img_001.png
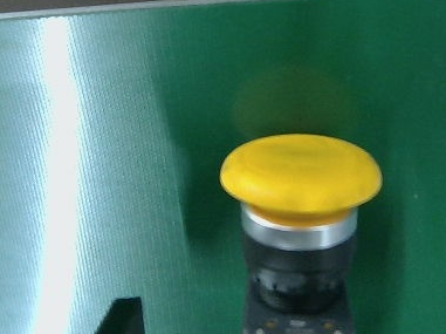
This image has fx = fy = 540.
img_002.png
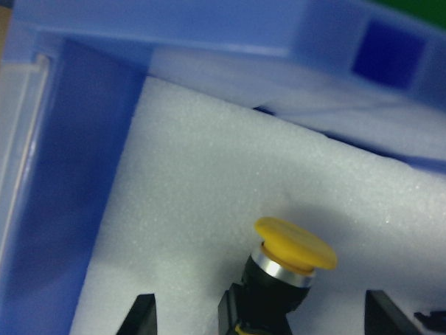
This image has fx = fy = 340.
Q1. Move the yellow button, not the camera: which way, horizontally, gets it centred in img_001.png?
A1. Left

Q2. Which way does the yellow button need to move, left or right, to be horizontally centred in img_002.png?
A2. Left

